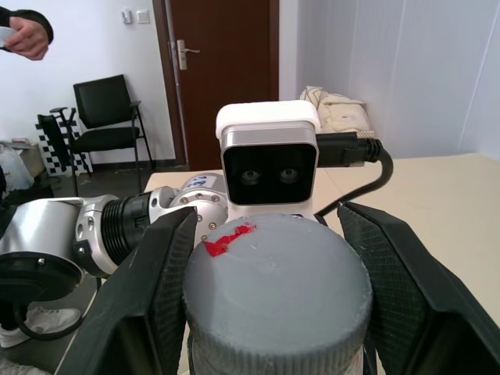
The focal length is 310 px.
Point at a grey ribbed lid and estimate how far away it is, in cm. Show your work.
Position in the image: (280, 304)
Edges: (184, 294), (371, 294)
Size in the image = 371 - 184 = 187 px
Actual size: about 4.4 cm
Depth = focal length * actual size / size in the image = 310 * 4.4 / 187 = 7.3 cm
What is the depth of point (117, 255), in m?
0.237
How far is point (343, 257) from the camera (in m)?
0.079
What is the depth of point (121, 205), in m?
0.240
